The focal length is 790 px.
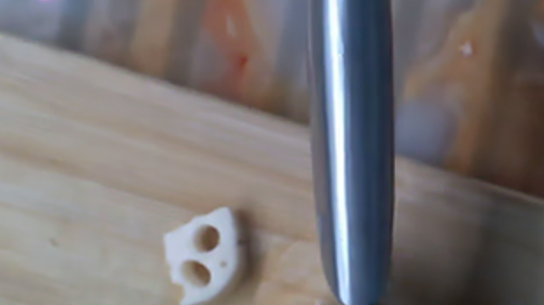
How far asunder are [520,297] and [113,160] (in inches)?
6.03

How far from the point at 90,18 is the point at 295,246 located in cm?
11.3

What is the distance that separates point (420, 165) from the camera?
28.1 centimetres

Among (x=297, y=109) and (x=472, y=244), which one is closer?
(x=472, y=244)

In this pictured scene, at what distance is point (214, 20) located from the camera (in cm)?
30.2

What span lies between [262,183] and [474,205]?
0.077 metres

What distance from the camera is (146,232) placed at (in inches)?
11.35

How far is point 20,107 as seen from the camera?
0.292 m

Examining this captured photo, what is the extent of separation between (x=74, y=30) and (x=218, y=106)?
0.064 metres

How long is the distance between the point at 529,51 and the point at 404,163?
6.6 cm

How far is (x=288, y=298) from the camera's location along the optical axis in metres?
0.284

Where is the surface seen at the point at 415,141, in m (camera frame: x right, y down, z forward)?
(0.054, -0.004, 0.295)

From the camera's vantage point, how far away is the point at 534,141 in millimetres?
291

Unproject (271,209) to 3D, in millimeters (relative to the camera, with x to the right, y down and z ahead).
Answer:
(0, 20, 284)

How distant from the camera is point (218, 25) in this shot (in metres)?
0.302

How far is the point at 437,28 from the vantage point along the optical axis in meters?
0.294

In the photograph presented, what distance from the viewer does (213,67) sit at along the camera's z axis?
0.991 feet

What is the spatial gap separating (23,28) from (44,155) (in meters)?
0.051

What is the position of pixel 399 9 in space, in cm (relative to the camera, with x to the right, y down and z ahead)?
(4.7, -5.4, 29.5)
